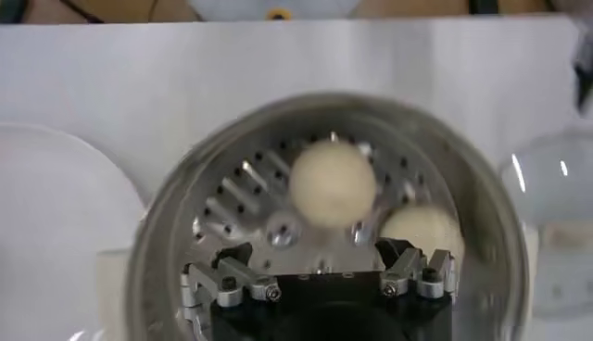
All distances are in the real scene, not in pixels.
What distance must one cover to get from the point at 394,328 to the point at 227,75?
14.34 inches

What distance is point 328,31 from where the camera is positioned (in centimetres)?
40.9

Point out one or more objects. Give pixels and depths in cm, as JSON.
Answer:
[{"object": "steamer", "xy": [157, 241], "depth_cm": 23.7}]

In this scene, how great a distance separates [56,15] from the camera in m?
1.017

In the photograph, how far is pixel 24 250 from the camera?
0.402m

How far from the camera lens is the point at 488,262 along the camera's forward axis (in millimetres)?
258

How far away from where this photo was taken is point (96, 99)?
386mm

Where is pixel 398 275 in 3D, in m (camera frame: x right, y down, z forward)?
(0.050, 0.050, 0.152)

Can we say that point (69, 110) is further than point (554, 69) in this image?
No

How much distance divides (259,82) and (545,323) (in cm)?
54.5

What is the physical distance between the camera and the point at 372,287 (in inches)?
5.92

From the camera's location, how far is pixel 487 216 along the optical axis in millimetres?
243

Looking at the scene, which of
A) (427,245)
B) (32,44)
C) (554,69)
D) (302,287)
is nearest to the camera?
(302,287)

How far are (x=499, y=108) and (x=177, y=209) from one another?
0.456m

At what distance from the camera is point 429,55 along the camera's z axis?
42.6cm

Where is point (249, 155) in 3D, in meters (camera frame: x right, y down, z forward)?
(-0.043, -0.019, 0.270)

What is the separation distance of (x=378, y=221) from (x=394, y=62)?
0.248 metres

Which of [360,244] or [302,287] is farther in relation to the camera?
[360,244]
